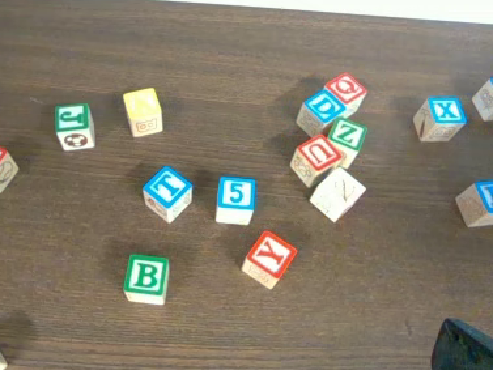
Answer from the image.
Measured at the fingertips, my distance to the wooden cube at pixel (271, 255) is 9.6 inches.
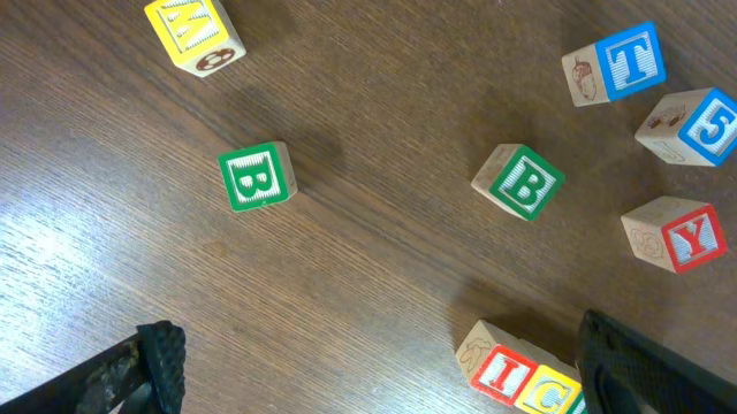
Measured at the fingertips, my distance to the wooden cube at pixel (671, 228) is 7.7 inches.
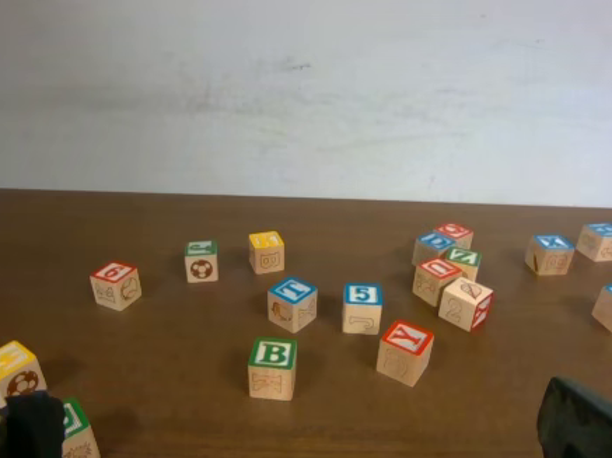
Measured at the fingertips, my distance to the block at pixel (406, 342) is 9.8 inches.
